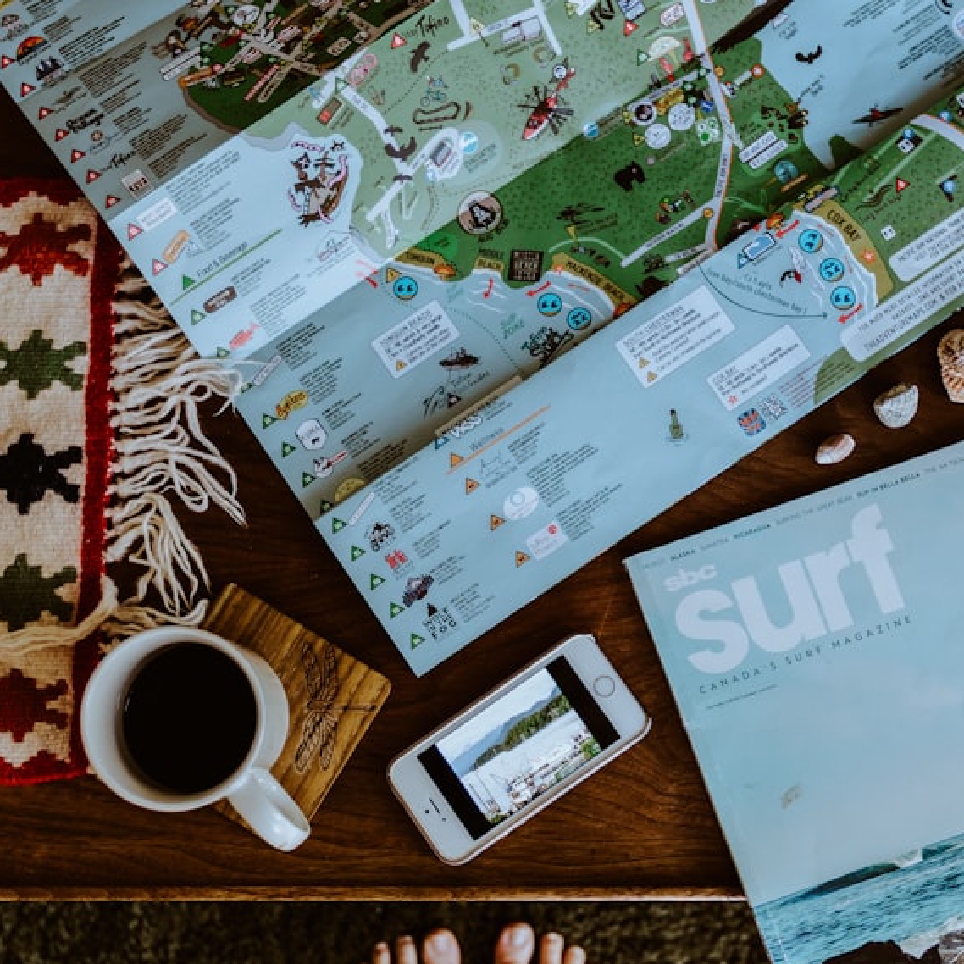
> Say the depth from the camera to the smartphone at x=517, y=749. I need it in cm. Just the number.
65.0
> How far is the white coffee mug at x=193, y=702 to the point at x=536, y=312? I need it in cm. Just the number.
25.1
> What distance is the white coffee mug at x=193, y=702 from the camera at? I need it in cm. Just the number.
61.7
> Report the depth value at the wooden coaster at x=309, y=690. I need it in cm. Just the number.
64.8
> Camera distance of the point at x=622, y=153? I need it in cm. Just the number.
66.1
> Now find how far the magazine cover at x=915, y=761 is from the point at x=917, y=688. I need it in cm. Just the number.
3.6
